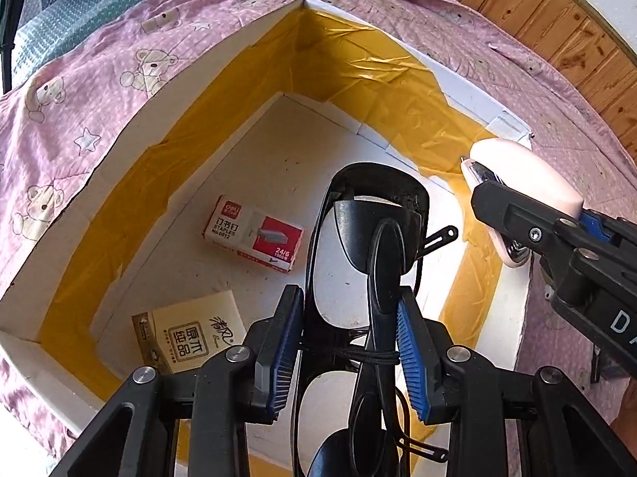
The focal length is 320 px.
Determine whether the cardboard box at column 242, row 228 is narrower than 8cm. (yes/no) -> Yes.
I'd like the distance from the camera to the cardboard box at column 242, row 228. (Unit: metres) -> Around 0.227m.
